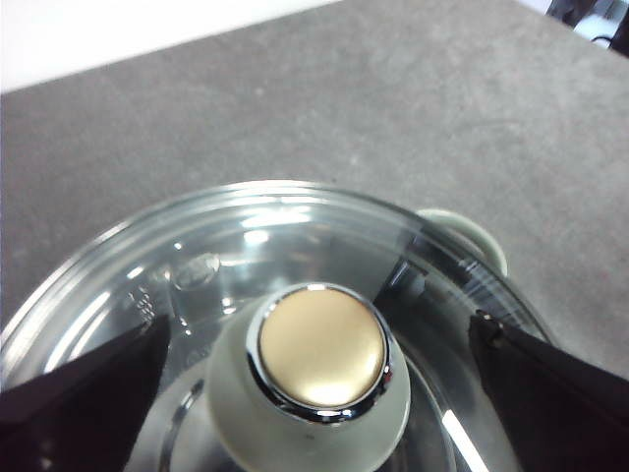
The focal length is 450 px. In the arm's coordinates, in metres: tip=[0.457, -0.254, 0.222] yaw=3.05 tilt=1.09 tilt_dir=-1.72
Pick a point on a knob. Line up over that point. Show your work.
Knob: pixel (319, 359)
Going straight down, the gripper lands at: (316, 349)
Gap right in the picture ≈ 0.000 m
Gap up in the picture ≈ -0.003 m
Picture right, in the arm's axes = (cos(yaw), sin(yaw)) = (cos(3.05), sin(3.05)) = (-0.996, 0.091)
Picture up, in the arm's axes = (-sin(yaw), cos(yaw)) = (-0.091, -0.996)
Move = gap right × picture right + gap up × picture up = 0.000 × (-0.996, 0.091) + (-0.003) × (-0.091, -0.996) = (0.000, 0.003) m
New position = tip + move = (0.457, -0.254) + (0.000, 0.003) = (0.457, -0.251) m
Length of the move = √(0.000² + 0.003²) = 0.003 m
Already lined up (within 0.02 m)? 0.003 < 0.02, so yes
